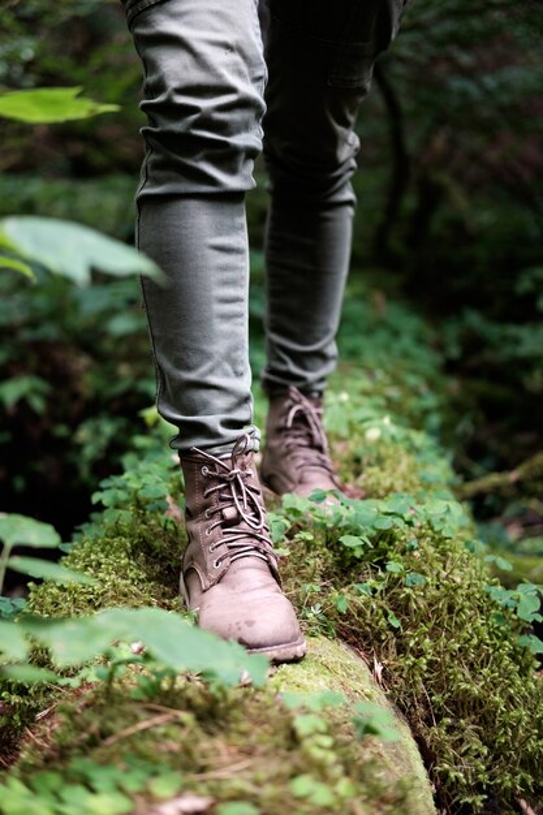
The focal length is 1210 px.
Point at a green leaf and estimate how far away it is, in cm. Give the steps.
Pixel: (156, 639)
Edge pixels: (21, 624), (268, 663)
Apparent span = √((268 - 21)² + (663 - 624)²) = 250 px
Actual span ≈ 18.5 cm
Depth = focal length × actual span / apparent span = 1210 × 18.5 / 250 = 89.5 cm
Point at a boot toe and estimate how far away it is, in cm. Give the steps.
Pixel: (254, 621)
Edge pixels: (203, 602), (304, 642)
Apparent span = √((304 - 203)² + (642 - 602)²) = 109 px
Actual span ≈ 10.3 cm
Depth = focal length × actual span / apparent span = 1210 × 10.3 / 109 = 114.3 cm
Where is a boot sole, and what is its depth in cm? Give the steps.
Pixel: (270, 650)
Edge pixels: (180, 593), (300, 659)
Apparent span = √((300 - 180)² + (659 - 593)²) = 137 px
Actual span ≈ 13.0 cm
Depth = focal length × actual span / apparent span = 1210 × 13.0 / 137 = 114.8 cm
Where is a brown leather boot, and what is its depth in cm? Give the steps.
Pixel: (235, 557)
Edge pixels: (206, 453), (271, 659)
Apparent span = √((271 - 206)² + (659 - 453)²) = 216 px
Actual span ≈ 21.7 cm
Depth = focal length × actual span / apparent span = 1210 × 21.7 / 216 = 121.6 cm
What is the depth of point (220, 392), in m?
1.235
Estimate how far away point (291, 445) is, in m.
1.614
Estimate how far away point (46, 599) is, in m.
1.288
